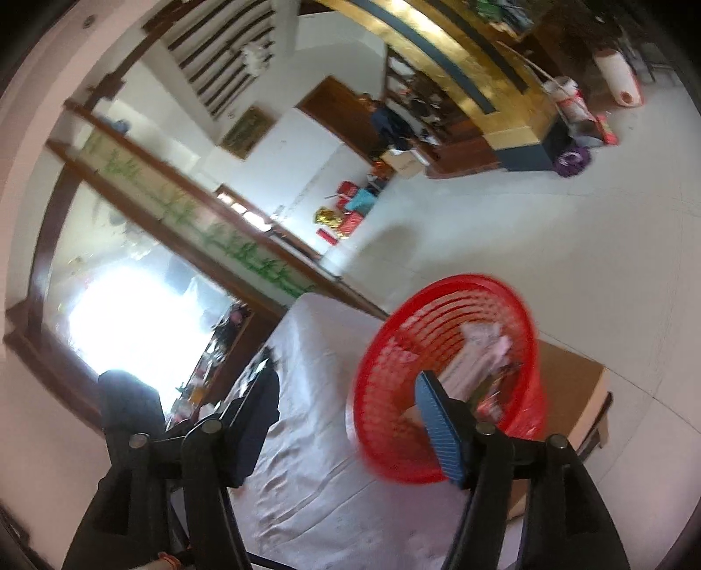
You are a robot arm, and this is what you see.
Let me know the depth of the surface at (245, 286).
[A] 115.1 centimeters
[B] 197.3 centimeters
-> [A] 115.1 centimeters
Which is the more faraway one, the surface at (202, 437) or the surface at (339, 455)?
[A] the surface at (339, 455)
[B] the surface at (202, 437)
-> [A] the surface at (339, 455)
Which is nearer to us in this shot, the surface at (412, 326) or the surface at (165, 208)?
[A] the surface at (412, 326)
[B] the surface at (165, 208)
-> [A] the surface at (412, 326)
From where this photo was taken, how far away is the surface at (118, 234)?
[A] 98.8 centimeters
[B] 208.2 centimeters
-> [B] 208.2 centimeters
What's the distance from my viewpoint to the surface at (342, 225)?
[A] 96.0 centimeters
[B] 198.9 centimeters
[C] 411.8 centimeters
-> [C] 411.8 centimeters
